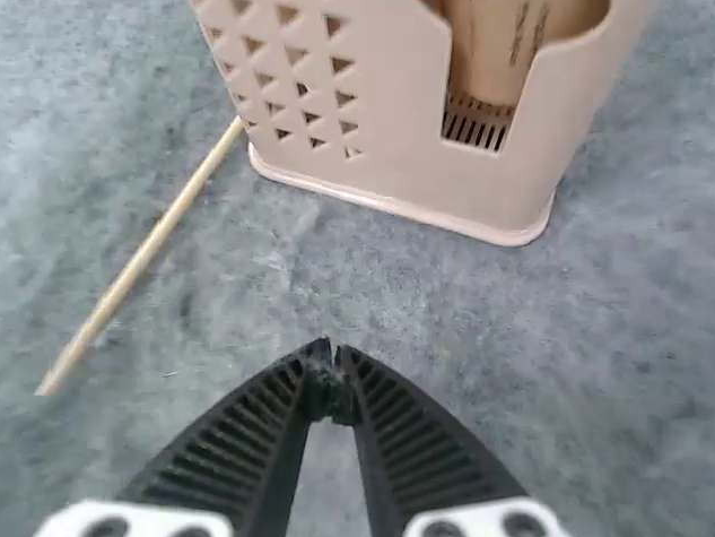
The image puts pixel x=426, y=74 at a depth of 15.2 centimetres.
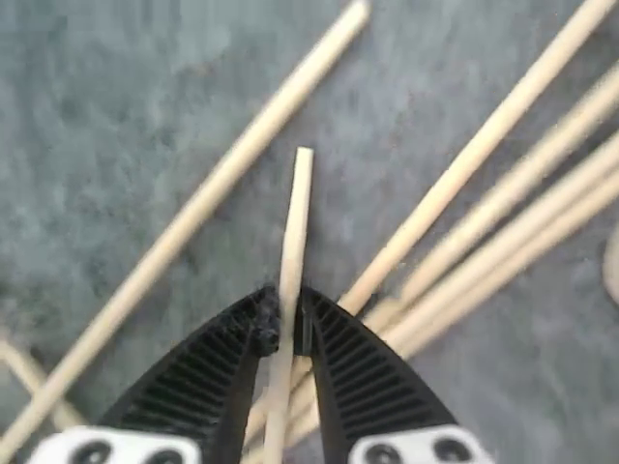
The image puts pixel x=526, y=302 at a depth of 13.5 centimetres.
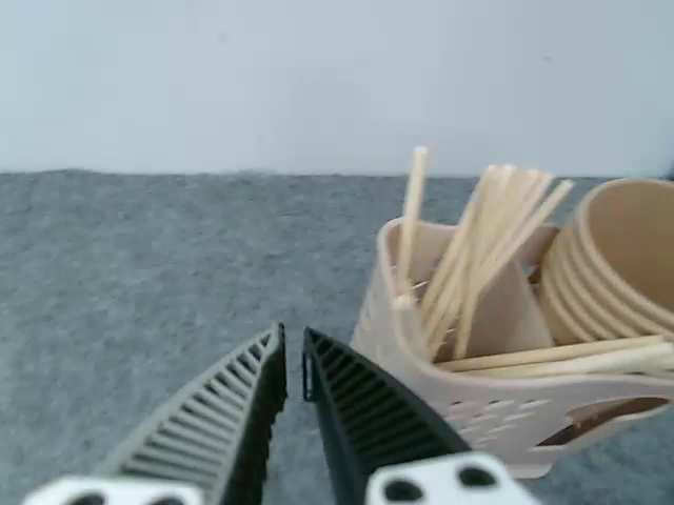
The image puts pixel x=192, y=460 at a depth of 8.2 centimetres.
